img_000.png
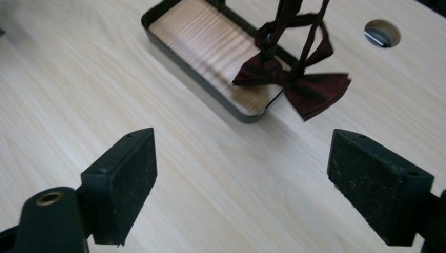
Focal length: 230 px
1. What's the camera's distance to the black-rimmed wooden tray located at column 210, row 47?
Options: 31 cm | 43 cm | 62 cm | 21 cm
31 cm
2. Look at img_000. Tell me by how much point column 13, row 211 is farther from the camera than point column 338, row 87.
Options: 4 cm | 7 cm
7 cm
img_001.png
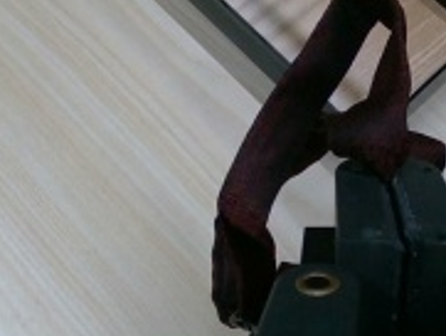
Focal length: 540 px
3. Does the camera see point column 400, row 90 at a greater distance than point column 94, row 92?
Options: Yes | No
No
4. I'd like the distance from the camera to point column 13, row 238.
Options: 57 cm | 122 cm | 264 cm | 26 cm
26 cm
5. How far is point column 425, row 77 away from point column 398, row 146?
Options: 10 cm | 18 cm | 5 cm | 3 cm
18 cm
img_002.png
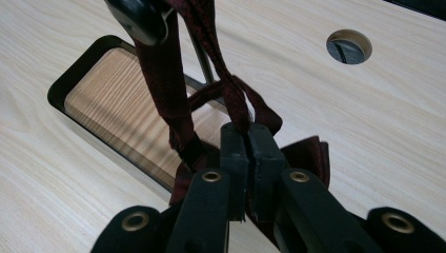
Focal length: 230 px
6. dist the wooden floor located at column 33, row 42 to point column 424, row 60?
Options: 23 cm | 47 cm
47 cm
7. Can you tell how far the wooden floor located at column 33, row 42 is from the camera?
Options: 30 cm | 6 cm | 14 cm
30 cm
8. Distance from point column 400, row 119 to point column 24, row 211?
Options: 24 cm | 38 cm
38 cm
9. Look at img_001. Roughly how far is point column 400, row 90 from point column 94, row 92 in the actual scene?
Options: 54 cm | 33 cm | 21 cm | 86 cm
21 cm
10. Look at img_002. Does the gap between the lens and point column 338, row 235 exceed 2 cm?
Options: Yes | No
Yes
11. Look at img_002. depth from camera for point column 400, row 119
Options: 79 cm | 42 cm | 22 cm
22 cm
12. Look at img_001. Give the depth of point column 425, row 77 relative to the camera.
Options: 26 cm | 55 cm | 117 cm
26 cm
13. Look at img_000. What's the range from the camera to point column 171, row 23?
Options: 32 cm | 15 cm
32 cm
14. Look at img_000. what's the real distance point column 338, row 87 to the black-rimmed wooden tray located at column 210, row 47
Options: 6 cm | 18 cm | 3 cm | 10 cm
18 cm
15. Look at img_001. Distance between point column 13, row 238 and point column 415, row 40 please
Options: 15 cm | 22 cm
22 cm
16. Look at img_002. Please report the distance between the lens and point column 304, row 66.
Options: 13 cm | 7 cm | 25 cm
25 cm
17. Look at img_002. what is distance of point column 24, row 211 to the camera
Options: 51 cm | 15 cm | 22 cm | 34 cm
22 cm
